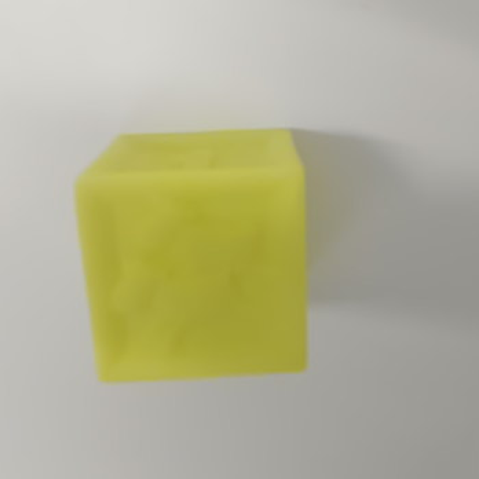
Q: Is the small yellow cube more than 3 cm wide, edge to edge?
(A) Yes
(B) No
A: A
